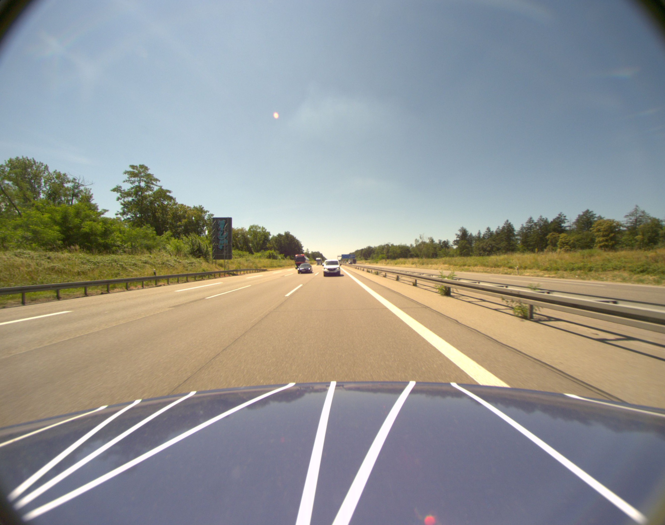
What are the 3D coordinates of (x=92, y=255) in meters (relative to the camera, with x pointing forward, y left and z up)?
(20.58, 21.28, 0.86)

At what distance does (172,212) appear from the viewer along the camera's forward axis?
59.4 metres

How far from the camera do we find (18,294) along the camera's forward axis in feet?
34.4

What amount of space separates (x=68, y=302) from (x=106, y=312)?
536 cm

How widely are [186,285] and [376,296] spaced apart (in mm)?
16391

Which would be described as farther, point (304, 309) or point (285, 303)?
point (285, 303)

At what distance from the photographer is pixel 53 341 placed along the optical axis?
216 inches

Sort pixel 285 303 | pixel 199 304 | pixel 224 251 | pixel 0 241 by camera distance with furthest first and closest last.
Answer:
pixel 224 251, pixel 0 241, pixel 199 304, pixel 285 303

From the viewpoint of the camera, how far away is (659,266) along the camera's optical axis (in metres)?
19.2

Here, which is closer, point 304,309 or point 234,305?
point 304,309

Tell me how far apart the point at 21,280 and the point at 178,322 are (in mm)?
13235

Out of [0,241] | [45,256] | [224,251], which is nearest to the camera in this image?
[45,256]

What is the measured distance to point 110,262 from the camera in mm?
18534

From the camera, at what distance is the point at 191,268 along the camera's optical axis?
1085 inches

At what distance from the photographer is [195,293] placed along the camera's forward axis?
46.2 ft

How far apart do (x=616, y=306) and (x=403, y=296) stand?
740 centimetres

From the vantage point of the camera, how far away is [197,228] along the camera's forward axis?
59.1 metres

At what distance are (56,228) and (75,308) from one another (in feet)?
46.9

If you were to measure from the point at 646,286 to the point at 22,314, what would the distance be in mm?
35563

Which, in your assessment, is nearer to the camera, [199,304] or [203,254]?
[199,304]

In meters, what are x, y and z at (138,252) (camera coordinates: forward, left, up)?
(26.97, 22.50, 1.45)

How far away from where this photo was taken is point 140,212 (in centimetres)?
4280

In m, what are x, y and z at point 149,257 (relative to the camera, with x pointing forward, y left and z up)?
(23.85, 18.79, 0.81)
